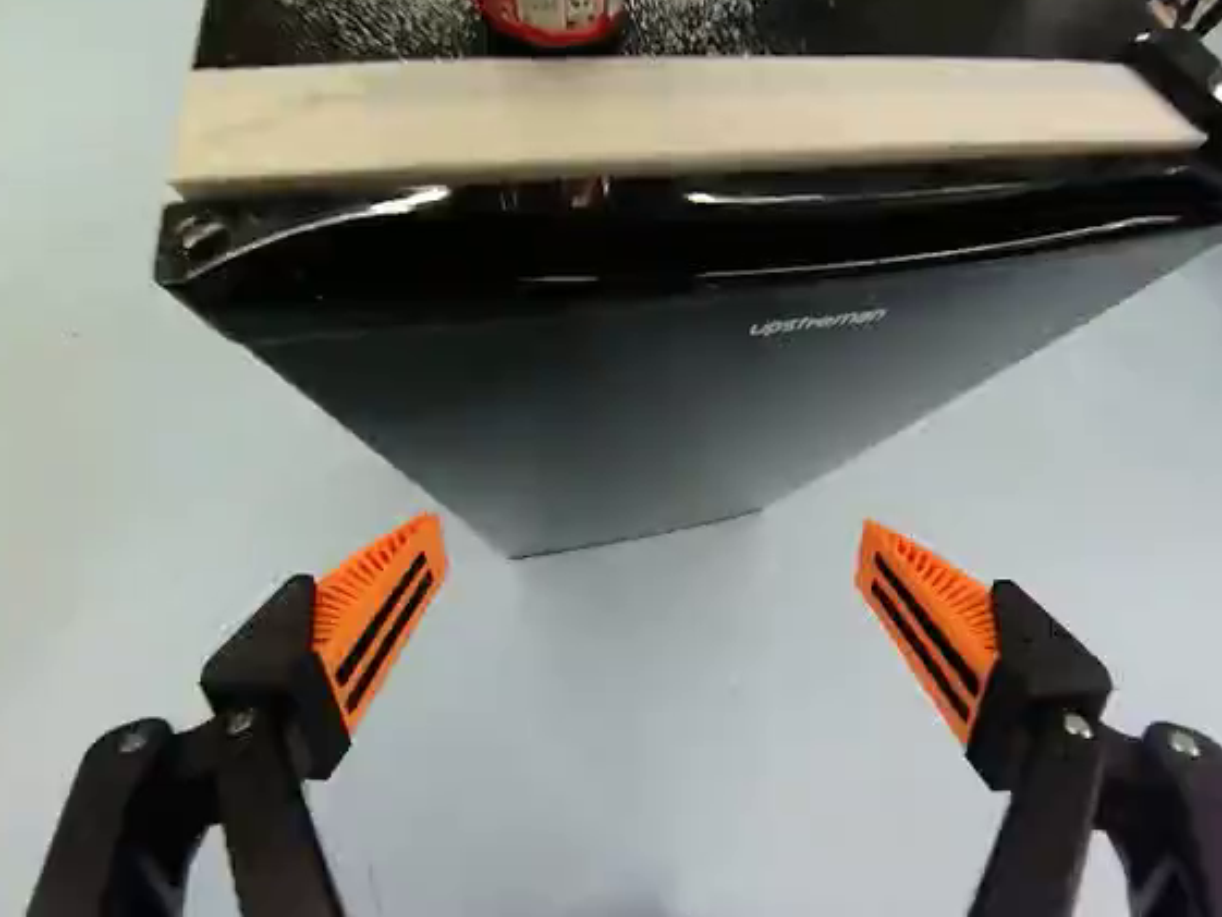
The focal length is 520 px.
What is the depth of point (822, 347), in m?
0.295
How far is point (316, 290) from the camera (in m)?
0.188
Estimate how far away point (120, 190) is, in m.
1.034
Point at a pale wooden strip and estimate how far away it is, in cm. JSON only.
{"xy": [682, 116], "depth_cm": 20.0}
